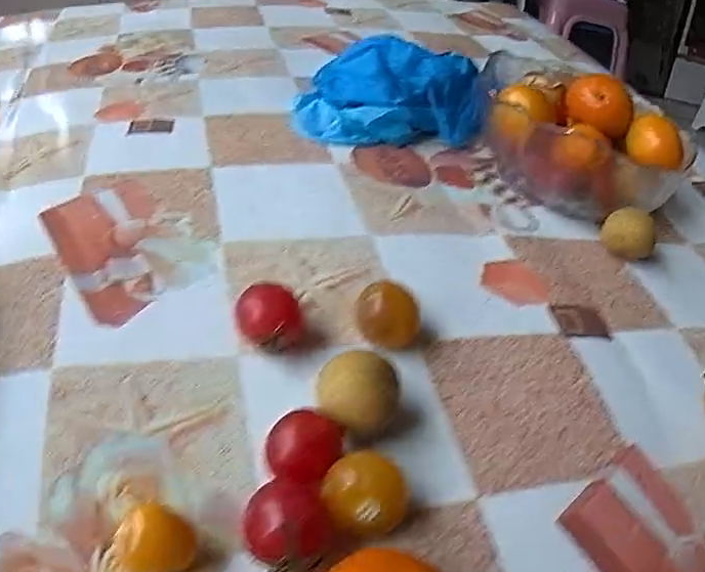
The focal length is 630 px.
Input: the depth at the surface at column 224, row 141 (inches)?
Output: 13.2 in
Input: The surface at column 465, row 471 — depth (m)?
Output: 0.186 m
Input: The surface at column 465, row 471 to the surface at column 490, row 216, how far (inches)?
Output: 6.1 in
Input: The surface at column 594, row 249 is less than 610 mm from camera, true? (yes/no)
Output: Yes
